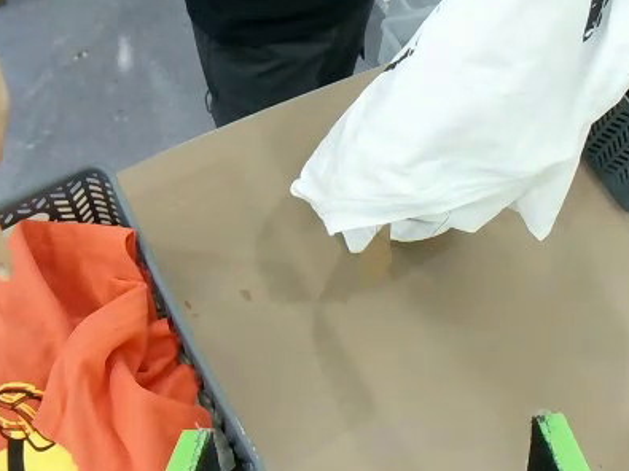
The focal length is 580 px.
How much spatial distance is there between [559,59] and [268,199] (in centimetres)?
37.5

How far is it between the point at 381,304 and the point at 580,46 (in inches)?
13.85

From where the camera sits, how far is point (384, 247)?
0.605 m

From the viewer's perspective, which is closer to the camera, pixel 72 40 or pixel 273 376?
pixel 273 376

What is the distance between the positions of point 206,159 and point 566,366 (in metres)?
0.457

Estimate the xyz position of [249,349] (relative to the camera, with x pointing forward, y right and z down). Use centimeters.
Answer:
(54.6, -6.4, 10.9)

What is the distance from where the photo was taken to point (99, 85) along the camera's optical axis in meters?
1.678

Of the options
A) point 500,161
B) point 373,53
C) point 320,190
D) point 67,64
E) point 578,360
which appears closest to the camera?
point 500,161

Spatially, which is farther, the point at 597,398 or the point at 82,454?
the point at 597,398

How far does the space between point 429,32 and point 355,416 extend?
1.195ft

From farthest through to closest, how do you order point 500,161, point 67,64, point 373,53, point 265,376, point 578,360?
point 373,53, point 67,64, point 578,360, point 265,376, point 500,161

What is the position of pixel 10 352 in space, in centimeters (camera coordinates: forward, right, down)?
(39.0, -23.3, 8.6)

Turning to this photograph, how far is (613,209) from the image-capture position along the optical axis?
67.2 cm

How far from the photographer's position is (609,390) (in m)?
0.571

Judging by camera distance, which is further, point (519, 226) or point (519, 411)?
point (519, 226)

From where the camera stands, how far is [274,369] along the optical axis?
540mm

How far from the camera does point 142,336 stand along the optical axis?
1.388ft

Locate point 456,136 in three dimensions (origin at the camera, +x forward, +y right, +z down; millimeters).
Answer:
(329, 83, -59)

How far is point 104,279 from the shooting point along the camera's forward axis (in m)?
0.453

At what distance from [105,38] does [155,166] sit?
4.539 feet

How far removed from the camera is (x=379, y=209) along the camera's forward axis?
0.386 metres

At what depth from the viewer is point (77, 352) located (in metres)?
0.384

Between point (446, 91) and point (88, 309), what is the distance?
0.326 m
